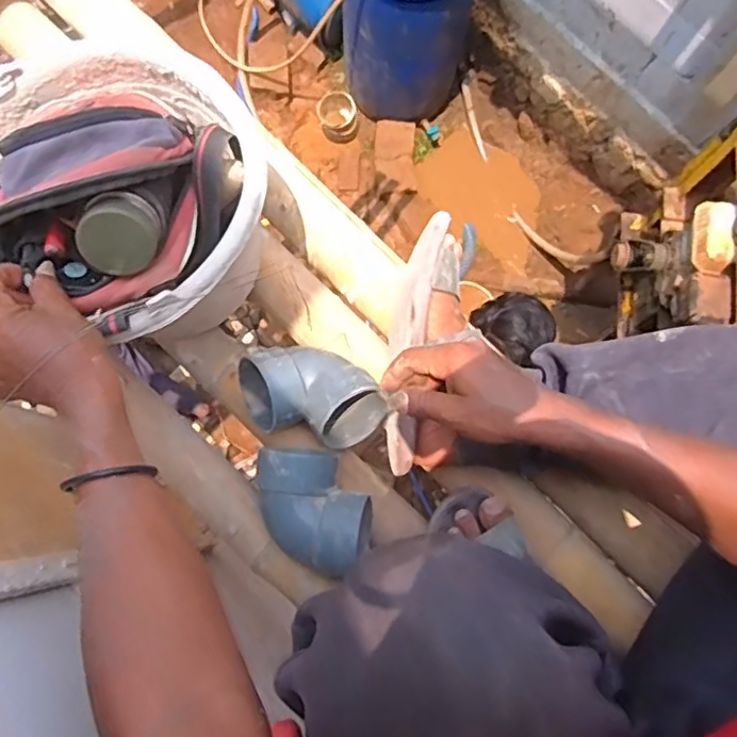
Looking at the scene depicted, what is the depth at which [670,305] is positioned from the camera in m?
1.973

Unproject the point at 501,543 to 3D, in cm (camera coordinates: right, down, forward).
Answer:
(12.8, 16.9, 61.9)

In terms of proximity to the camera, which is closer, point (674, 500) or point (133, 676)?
point (133, 676)

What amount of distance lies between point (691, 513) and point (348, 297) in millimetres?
411

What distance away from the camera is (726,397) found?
0.533 m

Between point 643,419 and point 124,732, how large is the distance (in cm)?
45.4

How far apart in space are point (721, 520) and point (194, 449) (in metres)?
0.484

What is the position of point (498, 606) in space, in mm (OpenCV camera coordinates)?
(51, 93, 250)

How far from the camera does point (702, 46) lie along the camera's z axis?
7.756ft

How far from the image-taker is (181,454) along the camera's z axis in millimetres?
666

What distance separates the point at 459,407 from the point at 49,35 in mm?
711

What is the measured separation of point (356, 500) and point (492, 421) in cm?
20.5

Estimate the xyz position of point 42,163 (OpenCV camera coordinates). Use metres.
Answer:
(-0.240, -0.151, 0.472)

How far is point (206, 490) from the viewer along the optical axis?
26.06 inches

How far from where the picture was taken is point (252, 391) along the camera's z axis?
683 mm

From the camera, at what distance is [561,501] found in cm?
65.8

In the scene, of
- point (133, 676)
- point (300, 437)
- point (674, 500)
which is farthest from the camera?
point (300, 437)

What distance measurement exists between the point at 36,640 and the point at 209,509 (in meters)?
0.239

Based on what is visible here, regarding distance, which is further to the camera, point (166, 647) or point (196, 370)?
point (196, 370)

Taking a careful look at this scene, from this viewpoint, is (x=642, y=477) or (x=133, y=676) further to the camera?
(x=642, y=477)

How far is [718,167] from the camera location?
73.73 inches

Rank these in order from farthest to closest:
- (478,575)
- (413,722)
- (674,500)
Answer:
1. (674,500)
2. (478,575)
3. (413,722)

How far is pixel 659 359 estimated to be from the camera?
1.886 ft
